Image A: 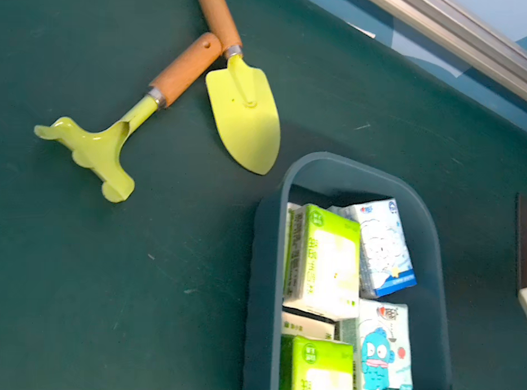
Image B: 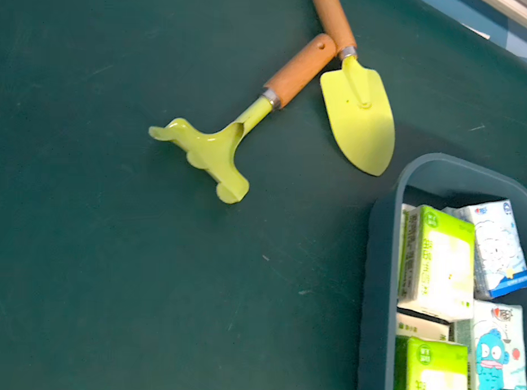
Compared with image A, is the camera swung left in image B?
Yes
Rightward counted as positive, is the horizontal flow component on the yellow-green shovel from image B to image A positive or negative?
Negative
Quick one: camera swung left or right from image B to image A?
Right
